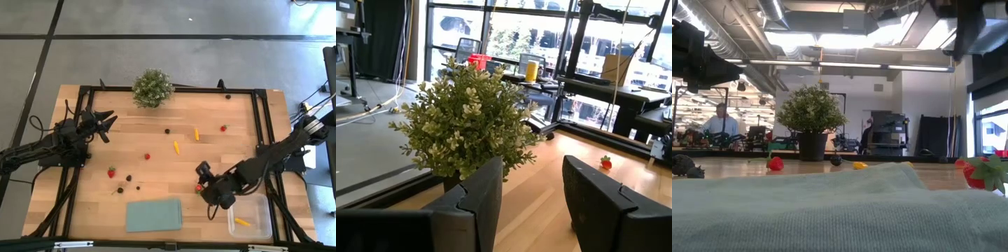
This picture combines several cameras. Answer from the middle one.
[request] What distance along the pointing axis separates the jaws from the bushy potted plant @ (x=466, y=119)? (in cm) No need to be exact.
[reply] 15
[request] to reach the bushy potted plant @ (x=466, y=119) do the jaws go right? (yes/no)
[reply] No
